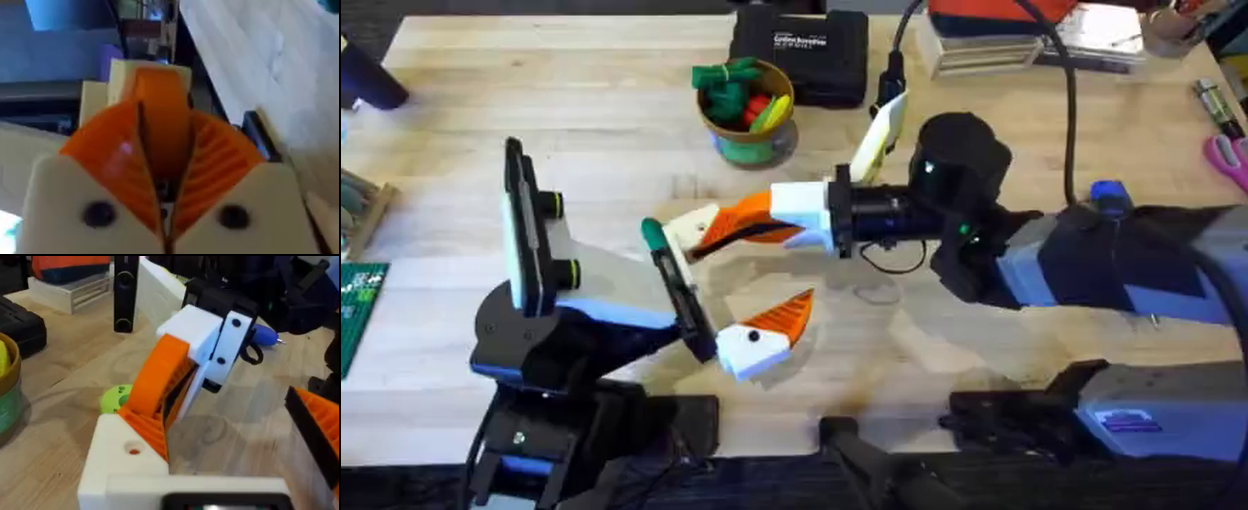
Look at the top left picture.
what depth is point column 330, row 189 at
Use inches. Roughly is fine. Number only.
14
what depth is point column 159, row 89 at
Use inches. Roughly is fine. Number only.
7
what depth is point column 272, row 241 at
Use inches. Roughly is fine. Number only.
5
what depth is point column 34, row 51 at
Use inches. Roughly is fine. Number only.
113
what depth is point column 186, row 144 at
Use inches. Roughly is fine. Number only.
7
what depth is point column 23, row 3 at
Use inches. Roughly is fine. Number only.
109
